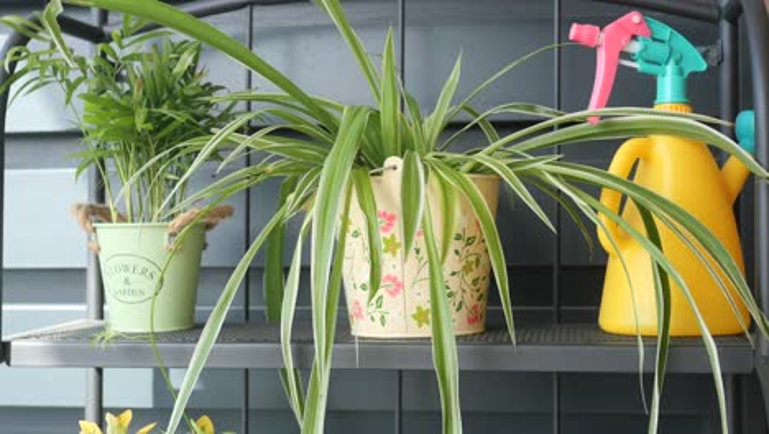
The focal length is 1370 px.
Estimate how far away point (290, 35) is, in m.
1.482
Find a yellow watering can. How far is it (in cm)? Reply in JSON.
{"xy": [666, 180], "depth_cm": 119.0}
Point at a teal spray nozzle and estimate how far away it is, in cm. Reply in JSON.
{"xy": [643, 53], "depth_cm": 122.7}
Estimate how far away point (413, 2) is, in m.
1.464
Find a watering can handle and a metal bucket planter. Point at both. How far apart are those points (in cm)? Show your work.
Watering can handle: pixel (615, 196), depth ≈ 120.3 cm
Metal bucket planter: pixel (413, 268), depth ≈ 115.7 cm
Gap across the image ≈ 18.9 cm
Depth gap = 120.3 - 115.7 = 4.6 cm
Distance = √(gap across the image² + depth gap²) = √(18.9² + 4.6²) = 19.5 cm
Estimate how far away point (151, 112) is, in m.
1.247
